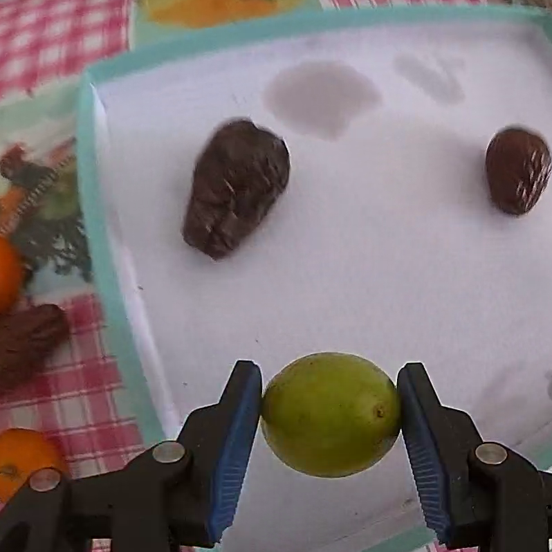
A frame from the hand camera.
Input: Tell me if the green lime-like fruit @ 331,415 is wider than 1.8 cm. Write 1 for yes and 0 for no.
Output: 1
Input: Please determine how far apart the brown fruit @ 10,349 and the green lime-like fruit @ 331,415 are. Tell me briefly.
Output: About 12.1 cm apart.
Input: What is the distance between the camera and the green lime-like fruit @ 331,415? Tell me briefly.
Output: Roughly 9.5 cm.
